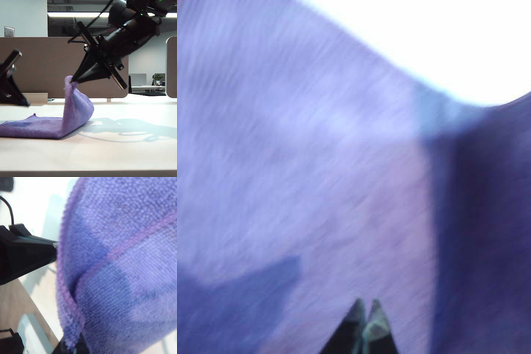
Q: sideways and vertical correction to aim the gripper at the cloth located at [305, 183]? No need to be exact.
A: 0.03 meters left; 0.01 meters up
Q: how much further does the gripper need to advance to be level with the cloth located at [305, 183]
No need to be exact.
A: around 0.05 meters
